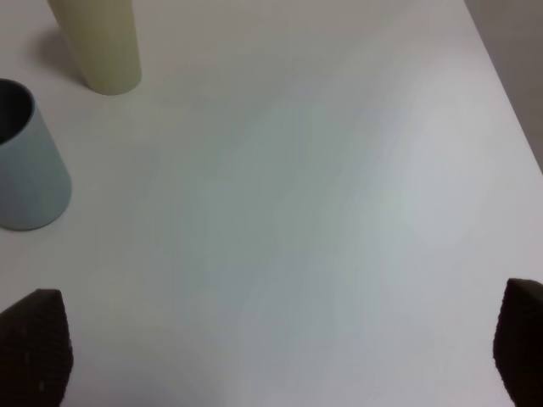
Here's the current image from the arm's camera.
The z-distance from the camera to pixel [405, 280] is 35.2 cm.
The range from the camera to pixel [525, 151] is 43.2 cm.
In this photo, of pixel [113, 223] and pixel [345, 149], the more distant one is pixel [345, 149].
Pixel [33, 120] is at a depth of 28.9 cm.
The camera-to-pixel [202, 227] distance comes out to 36.6 cm.
